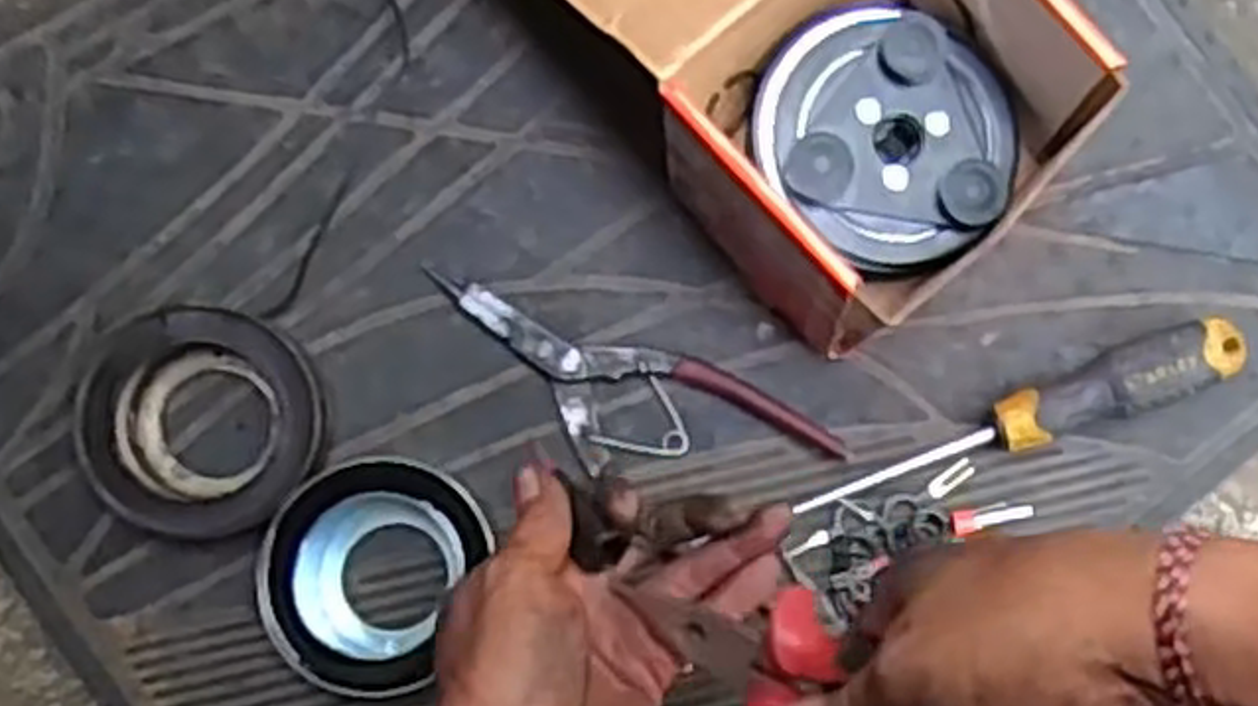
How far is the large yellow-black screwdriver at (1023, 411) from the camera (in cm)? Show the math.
Edges: (795, 503), (1249, 350)
Physical size parallel to the image plane ≈ 20.7 cm
Apparent size = √((1249 − 795)² + (503 − 350)²) = 479 px
Focal length ≈ 1340 px
Distance = focal length × physical size ÷ apparent size = 1340 × 20.7 ÷ 479 = 57.9 cm
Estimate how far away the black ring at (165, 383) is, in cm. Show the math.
Edges: (73, 427), (328, 427)
Physical size parallel to the image plane ≈ 10.5 cm
Apparent size = 328 − 73 = 255 px
Distance = focal length × physical size ÷ apparent size = 1340 × 10.5 ÷ 255 = 55.2 cm
